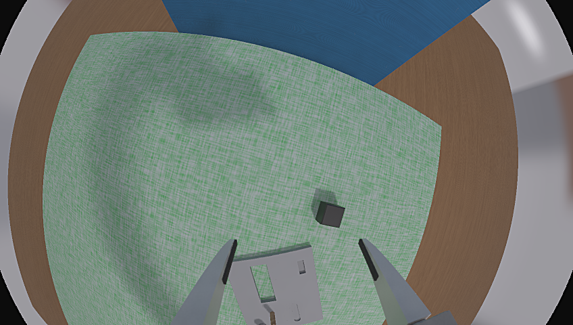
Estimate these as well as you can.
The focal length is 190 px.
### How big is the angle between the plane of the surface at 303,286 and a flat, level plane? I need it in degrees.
0

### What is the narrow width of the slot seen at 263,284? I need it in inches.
1

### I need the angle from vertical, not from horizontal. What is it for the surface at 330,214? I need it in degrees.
90

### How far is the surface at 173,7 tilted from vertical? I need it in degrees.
0

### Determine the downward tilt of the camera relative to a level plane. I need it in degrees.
82

